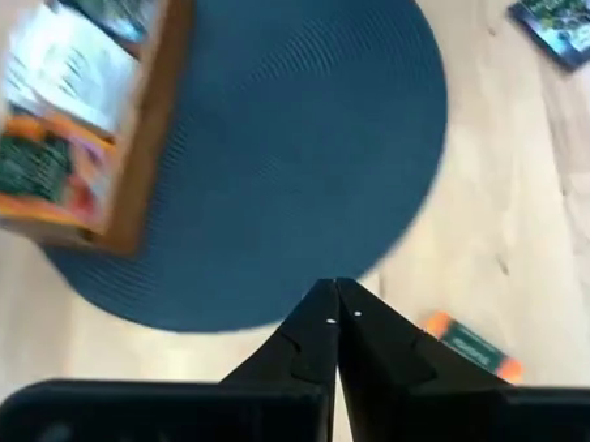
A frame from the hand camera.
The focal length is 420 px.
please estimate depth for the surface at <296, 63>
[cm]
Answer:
Maybe 36.7 cm.
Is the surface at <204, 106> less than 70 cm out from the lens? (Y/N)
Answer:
Y
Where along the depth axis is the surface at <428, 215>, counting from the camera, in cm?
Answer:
I'd estimate 32.6 cm.
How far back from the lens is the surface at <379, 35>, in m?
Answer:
0.368 m, roughly.
